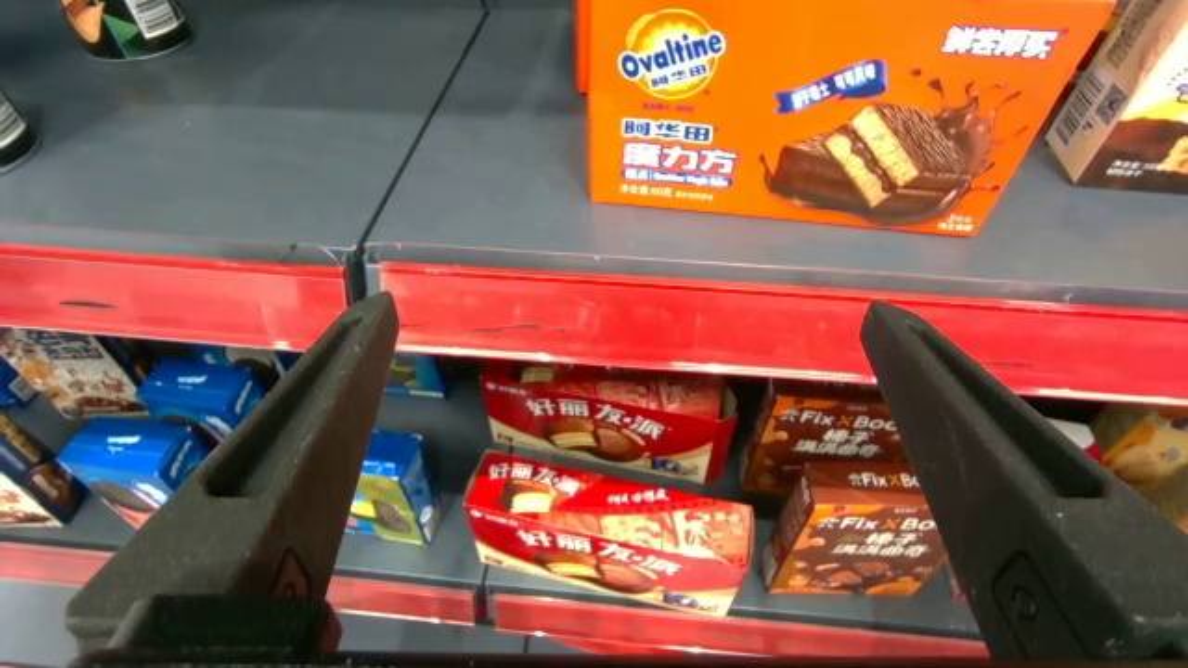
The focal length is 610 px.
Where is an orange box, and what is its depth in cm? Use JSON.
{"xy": [838, 112], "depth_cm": 22.9}
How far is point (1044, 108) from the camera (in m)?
0.215
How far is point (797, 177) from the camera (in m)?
0.253
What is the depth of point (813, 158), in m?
0.245
